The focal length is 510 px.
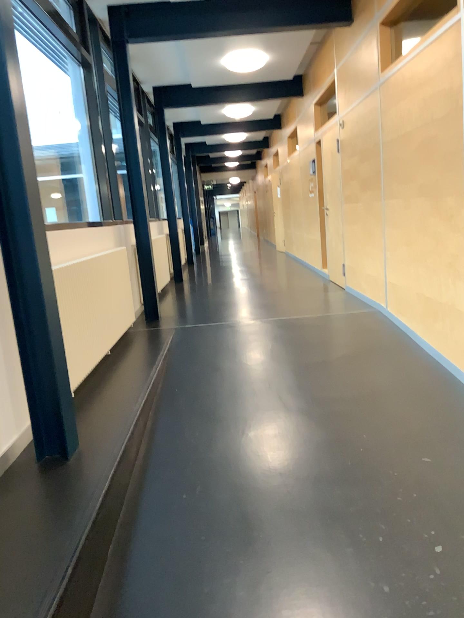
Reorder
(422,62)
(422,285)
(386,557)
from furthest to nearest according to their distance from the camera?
(422,285), (422,62), (386,557)

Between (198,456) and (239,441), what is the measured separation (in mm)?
256

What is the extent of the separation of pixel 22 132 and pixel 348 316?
3.39 metres

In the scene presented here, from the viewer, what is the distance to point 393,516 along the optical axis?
2.14 m

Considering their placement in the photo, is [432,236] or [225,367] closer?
[432,236]

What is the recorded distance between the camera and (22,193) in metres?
2.28

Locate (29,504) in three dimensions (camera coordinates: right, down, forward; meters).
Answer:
(-0.79, 0.80, 2.01)

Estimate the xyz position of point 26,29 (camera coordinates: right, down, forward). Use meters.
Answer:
(-1.44, -1.93, 3.62)

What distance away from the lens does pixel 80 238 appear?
3.92 metres

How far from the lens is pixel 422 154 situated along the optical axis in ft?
11.9

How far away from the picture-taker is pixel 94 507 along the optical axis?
6.61 ft

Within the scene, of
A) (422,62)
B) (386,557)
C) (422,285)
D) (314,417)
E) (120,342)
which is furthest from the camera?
(120,342)

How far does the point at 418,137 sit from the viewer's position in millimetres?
3682

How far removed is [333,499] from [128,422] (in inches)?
46.3

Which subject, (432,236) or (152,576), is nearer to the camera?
(152,576)

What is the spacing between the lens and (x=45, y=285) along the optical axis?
232cm

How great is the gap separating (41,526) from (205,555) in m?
0.63

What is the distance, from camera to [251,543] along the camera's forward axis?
2.06 metres

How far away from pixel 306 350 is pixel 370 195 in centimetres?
184

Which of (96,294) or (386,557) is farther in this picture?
(96,294)

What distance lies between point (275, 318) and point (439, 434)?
7.78ft

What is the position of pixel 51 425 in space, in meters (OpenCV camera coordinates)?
(-0.85, 0.58, 2.43)

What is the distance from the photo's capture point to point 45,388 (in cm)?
239
